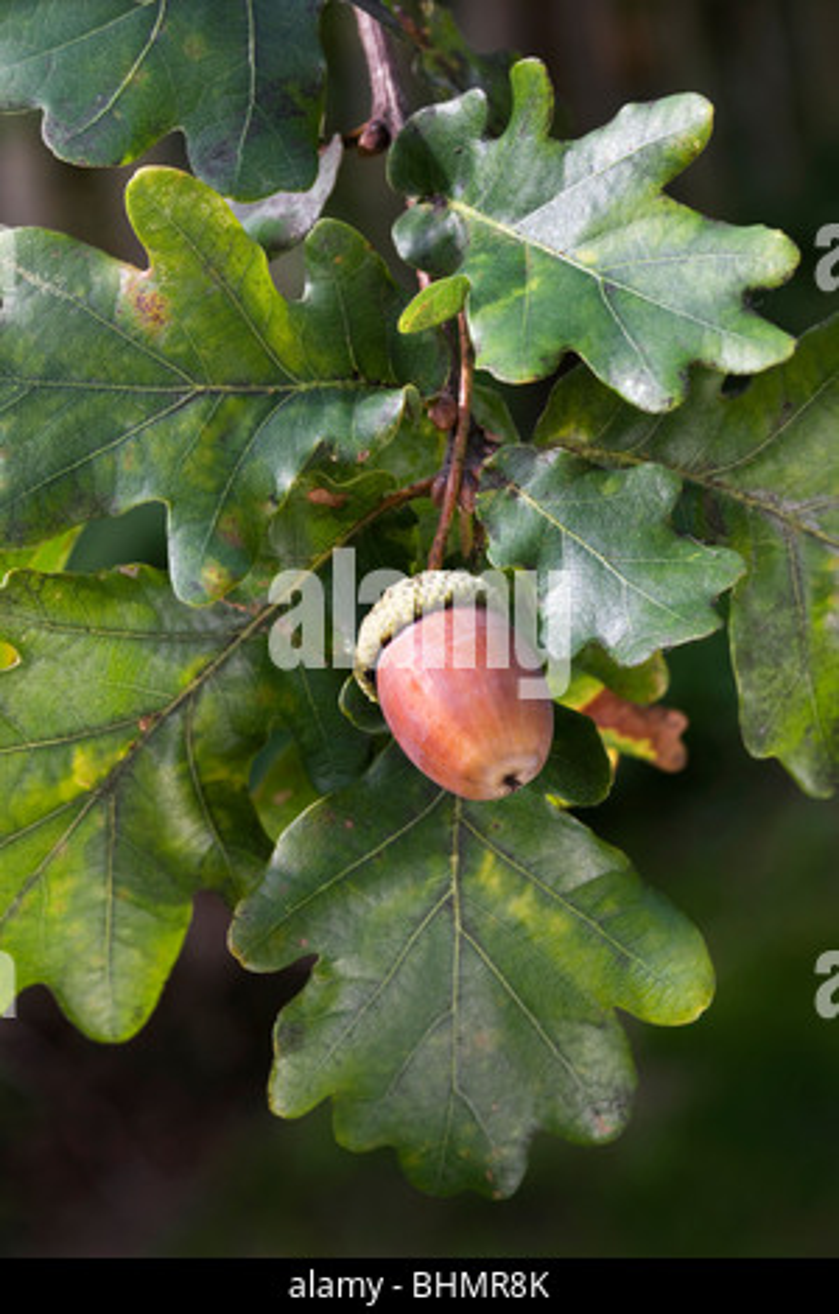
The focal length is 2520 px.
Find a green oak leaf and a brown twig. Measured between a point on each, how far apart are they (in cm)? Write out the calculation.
Green oak leaf: pixel (460, 974), depth ≈ 29.4 cm
Brown twig: pixel (457, 448), depth ≈ 27.4 cm
Difference in the image plane ≈ 6.0 cm
Depth difference = 29.4 − 27.4 = 2.0 cm
Distance = √(difference in the image plane² + depth difference²) = √(6.0² + 2.0²) = 6.3 cm
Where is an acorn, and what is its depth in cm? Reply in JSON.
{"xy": [457, 683], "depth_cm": 25.8}
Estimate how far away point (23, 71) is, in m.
0.283
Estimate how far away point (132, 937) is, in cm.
29.8
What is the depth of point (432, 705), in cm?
26.0
